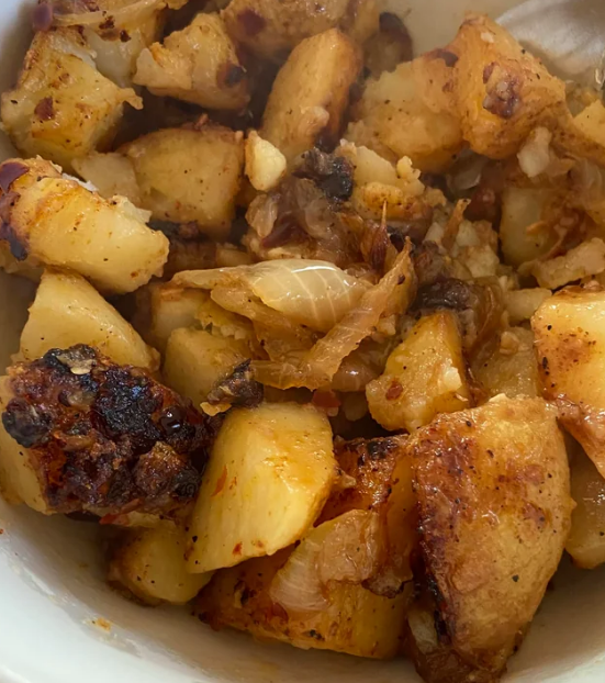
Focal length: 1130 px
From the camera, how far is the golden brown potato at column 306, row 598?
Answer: 20.9cm
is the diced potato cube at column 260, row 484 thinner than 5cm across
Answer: Yes
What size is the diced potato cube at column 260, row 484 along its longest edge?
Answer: 3.7cm
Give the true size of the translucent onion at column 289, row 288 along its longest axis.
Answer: 3.8cm
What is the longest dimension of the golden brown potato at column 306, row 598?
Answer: 3.8cm
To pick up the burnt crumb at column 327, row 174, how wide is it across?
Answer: 0.8cm
